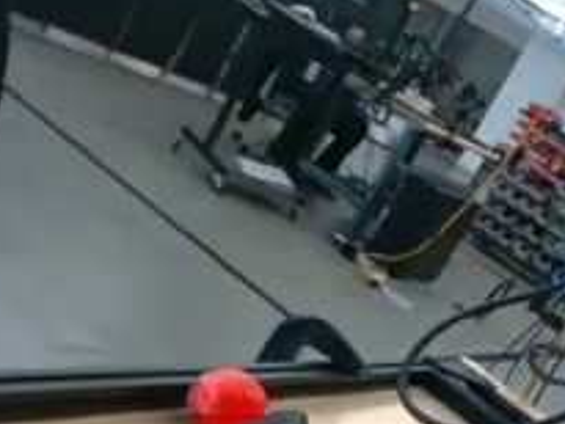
Of the two, the point at <271, 147> and the point at <95, 257>, which one is farther back? The point at <271, 147> is further away.
Of the two, the point at <84, 17> and the point at <97, 389>, which one is farther back? The point at <84, 17> is further away.
Of the two, the point at <117, 191> and the point at <285, 155>, which one is farther back? The point at <285, 155> is further away.
How far away does the point at <152, 72> sit from the point where this was shot? Depth: 528 cm.
